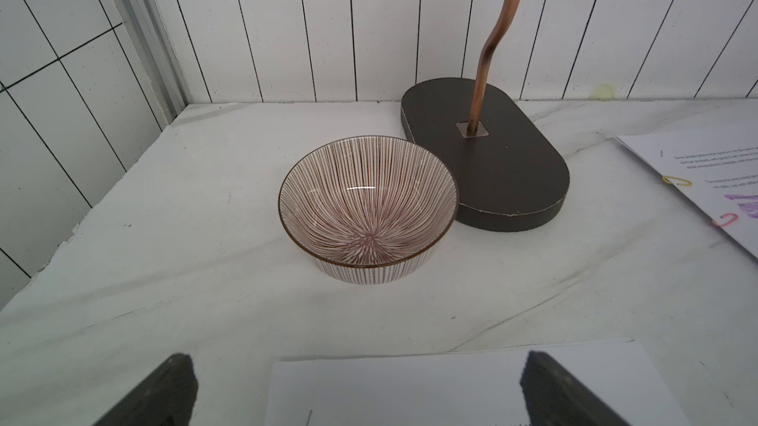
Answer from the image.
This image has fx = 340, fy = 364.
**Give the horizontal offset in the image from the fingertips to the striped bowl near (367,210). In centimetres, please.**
1.3 cm right.

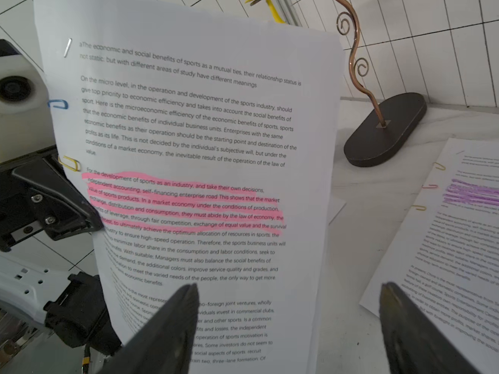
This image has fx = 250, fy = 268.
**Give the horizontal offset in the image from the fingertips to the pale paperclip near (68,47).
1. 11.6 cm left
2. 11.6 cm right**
1

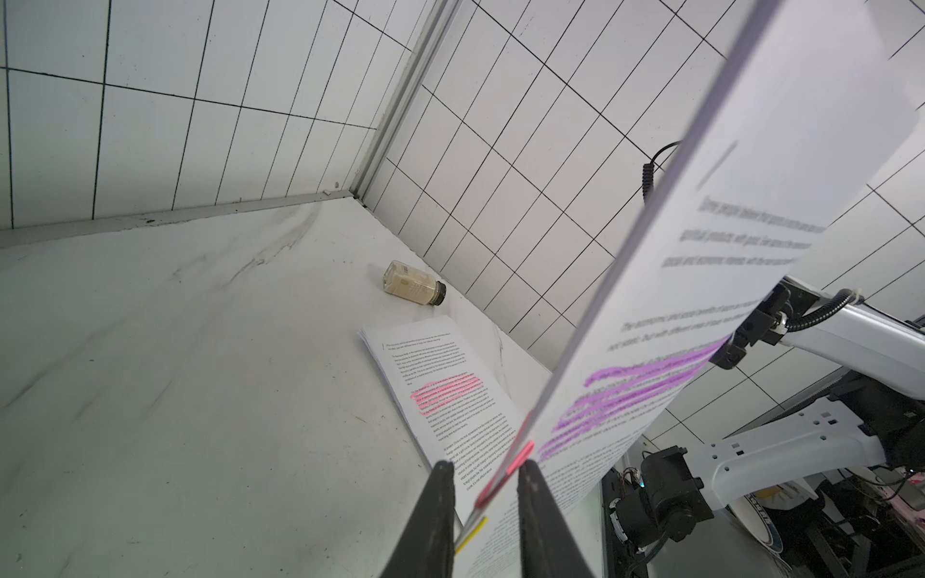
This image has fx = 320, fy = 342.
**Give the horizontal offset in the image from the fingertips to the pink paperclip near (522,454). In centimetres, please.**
1.2 cm right.

